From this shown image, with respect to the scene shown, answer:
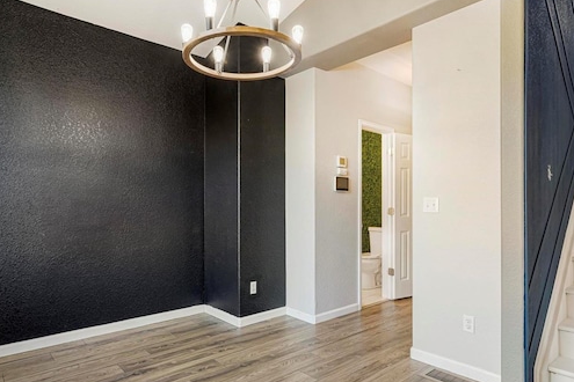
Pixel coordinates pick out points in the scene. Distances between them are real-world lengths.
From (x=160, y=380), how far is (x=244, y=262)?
1372 mm

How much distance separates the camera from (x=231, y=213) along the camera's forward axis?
3.74 metres

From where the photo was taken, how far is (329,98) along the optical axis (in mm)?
3987

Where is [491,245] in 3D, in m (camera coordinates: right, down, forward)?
(1.32, 0.36, 2.56)

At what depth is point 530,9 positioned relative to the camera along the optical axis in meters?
2.36

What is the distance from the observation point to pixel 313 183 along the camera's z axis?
151 inches

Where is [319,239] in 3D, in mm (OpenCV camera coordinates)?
(319, 486, 3845)

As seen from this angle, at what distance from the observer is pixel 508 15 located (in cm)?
230

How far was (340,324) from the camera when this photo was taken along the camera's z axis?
148 inches

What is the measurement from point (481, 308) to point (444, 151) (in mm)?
1100

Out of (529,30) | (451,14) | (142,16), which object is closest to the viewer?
(529,30)

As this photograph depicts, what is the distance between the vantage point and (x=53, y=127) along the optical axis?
3.09m

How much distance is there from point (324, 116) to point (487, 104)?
1.65 metres

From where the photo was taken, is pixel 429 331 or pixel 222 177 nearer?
pixel 429 331

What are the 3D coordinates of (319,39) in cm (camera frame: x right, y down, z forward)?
(28, -134, 342)

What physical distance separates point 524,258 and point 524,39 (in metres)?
1.25

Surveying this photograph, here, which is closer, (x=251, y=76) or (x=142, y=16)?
(x=251, y=76)

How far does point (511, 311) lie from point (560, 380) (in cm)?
57

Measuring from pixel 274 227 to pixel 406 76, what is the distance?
2560mm

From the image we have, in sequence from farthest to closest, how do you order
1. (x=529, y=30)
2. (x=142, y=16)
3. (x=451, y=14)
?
(x=142, y=16) > (x=451, y=14) > (x=529, y=30)

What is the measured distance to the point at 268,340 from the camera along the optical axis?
10.8 ft

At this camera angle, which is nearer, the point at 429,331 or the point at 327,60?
the point at 429,331

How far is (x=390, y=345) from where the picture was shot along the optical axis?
10.6 feet
